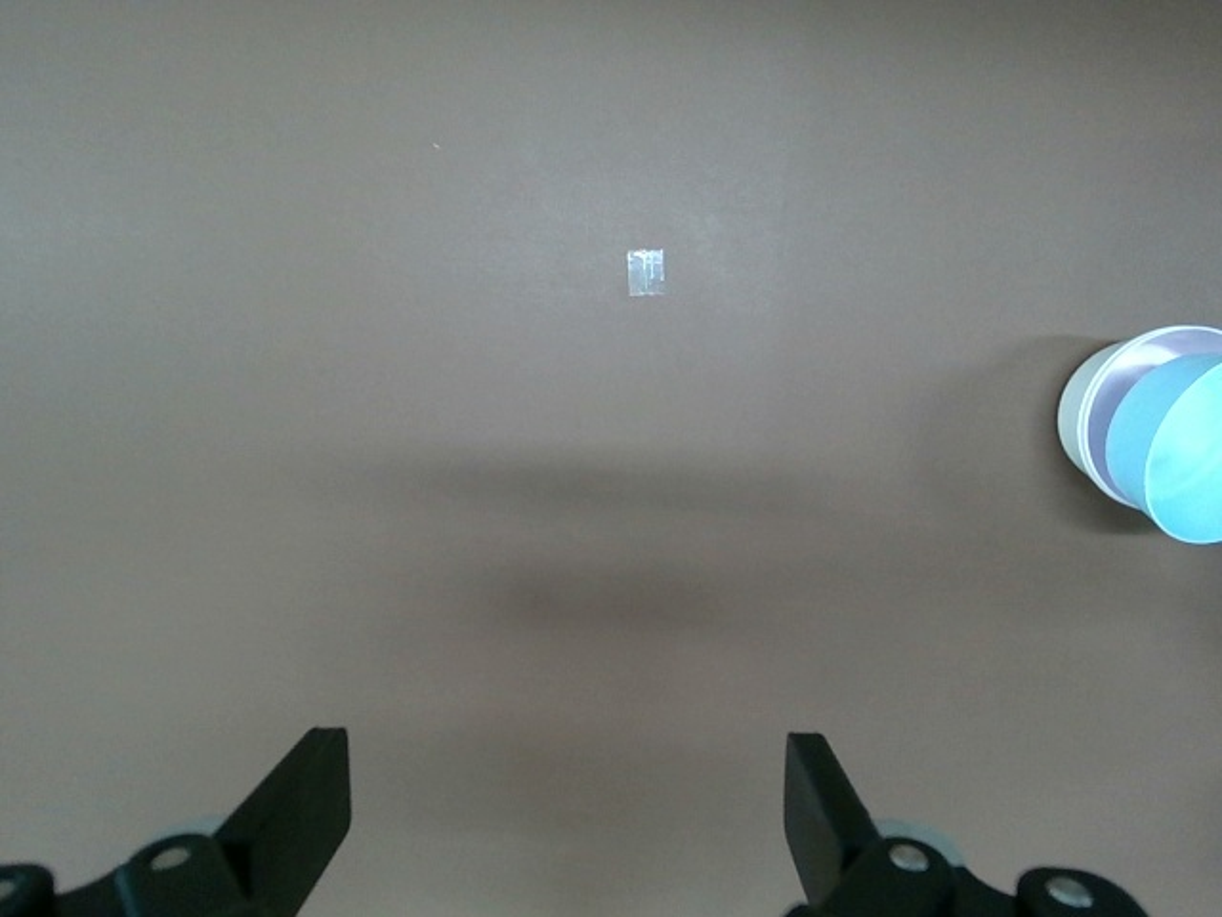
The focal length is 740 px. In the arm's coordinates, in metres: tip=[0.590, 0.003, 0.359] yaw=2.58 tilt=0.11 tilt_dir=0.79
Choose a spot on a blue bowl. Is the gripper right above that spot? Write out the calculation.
Blue bowl: at (1165, 434)
Spot straight below the gripper: (615, 451)
Error right in the image ≈ 0.310 m
Error up in the image ≈ 0.025 m
Image right, in the arm's axes = (cos(yaw), sin(yaw)) = (cos(2.58), sin(2.58)) = (-0.846, 0.533)
Image up, in the arm's axes = (-sin(yaw), cos(yaw)) = (-0.533, -0.846)
Move = error right * image right + error up * image up = 0.310 * (-0.846, 0.533) + 0.025 * (-0.533, -0.846) = (-0.276, 0.144) m
Target = tip + move = (0.590, 0.003) + (-0.276, 0.144) = (0.314, 0.147) m
Length of the move = sqrt((-0.276)^2 + 0.144^2) = 0.311 m
Lined up (within 0.02 m)? 0.311 >= 0.02, so no
